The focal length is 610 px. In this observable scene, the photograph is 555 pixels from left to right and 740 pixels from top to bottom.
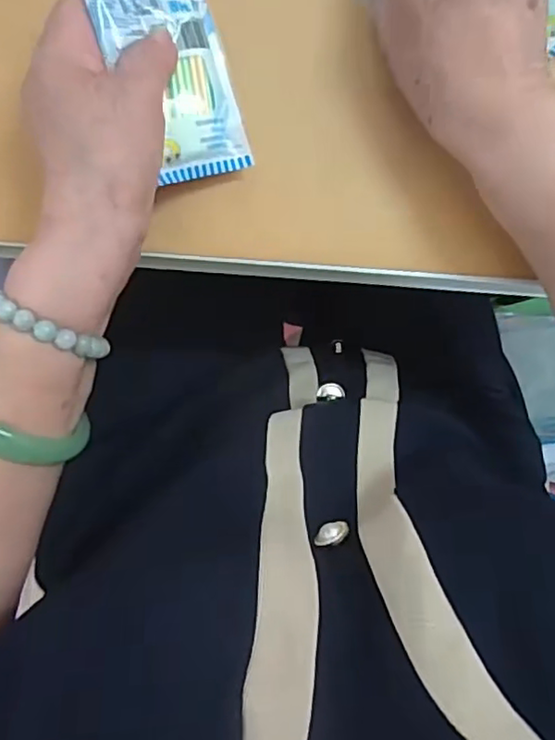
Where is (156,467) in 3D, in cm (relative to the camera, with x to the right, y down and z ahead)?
(-6.6, 5.4, 34.7)

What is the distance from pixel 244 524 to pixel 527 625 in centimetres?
12.4

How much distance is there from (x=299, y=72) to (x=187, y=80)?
7.4cm

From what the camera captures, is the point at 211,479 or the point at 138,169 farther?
the point at 211,479

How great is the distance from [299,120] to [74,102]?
0.453 feet

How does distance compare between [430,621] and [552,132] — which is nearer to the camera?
[430,621]

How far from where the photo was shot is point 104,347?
30.1cm

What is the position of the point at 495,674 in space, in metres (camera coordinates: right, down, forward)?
(0.073, 0.101, 0.202)

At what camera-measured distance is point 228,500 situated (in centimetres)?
30.1

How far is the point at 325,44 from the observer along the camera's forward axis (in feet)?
1.162

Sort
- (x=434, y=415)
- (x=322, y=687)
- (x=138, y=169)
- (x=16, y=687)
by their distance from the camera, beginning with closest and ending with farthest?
(x=322, y=687), (x=16, y=687), (x=138, y=169), (x=434, y=415)

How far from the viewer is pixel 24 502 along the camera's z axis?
11.81 inches

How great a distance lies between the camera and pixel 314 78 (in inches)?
14.00

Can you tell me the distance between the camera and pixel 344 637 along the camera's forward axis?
0.732 ft

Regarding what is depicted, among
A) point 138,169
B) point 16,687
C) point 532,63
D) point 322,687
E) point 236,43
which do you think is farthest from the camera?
point 236,43

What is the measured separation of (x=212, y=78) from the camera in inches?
12.76

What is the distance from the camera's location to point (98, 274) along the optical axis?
10.97 inches

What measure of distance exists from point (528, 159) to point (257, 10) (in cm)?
18.0

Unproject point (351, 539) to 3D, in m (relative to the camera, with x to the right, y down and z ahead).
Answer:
(0.033, 0.076, 0.274)

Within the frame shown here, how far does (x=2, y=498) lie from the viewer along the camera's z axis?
0.946 ft

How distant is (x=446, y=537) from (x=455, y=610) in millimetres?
33

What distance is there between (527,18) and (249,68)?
0.504 feet

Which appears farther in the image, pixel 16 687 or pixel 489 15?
pixel 489 15
